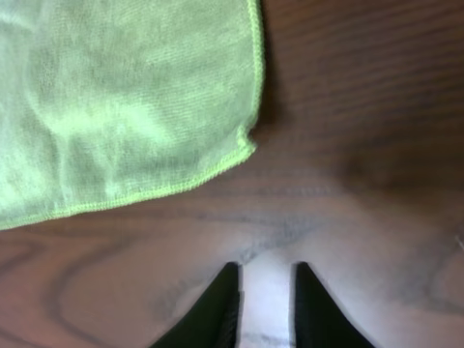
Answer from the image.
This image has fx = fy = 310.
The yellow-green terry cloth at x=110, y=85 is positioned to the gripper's left.
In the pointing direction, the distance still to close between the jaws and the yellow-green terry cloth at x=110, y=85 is 0.11 m.
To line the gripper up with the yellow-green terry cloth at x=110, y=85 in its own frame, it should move 0.09 m left and 0.04 m up.
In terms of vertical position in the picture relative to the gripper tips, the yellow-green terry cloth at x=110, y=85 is further up.
